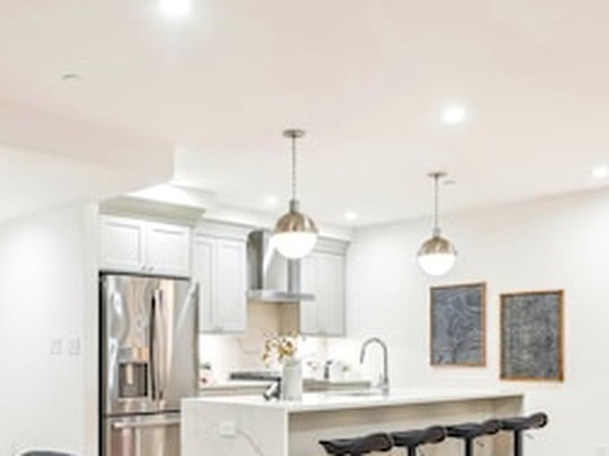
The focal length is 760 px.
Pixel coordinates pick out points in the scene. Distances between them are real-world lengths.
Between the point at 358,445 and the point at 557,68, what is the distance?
2.14 m

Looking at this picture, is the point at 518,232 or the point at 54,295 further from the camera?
the point at 518,232

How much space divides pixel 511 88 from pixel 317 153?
5.13 ft

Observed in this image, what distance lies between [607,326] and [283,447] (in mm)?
3719

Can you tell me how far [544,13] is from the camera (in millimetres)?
3359

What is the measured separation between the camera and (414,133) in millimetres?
5041

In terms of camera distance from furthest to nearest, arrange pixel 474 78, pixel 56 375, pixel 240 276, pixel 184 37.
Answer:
1. pixel 240 276
2. pixel 56 375
3. pixel 474 78
4. pixel 184 37

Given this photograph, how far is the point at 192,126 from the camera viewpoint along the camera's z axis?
4.78 metres

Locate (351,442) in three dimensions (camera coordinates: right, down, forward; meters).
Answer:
(0.26, 1.19, 4.14)

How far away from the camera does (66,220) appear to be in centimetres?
580

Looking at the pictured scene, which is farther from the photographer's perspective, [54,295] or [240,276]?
[240,276]

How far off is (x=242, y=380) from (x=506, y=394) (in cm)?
254

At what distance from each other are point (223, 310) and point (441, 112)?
3163 mm

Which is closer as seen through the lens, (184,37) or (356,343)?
(184,37)

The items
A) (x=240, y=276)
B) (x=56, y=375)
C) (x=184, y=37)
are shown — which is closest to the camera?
(x=184, y=37)

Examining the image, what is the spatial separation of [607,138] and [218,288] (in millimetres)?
3418

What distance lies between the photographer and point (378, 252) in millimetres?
8334

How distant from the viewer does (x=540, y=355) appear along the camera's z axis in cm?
698

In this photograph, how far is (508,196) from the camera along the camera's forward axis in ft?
23.2

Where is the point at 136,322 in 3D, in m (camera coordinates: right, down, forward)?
(-1.32, 0.74, 5.82)

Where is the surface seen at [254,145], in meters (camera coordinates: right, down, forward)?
(-0.35, -0.53, 5.24)

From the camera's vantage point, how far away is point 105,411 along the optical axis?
5.52 meters

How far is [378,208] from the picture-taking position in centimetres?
751
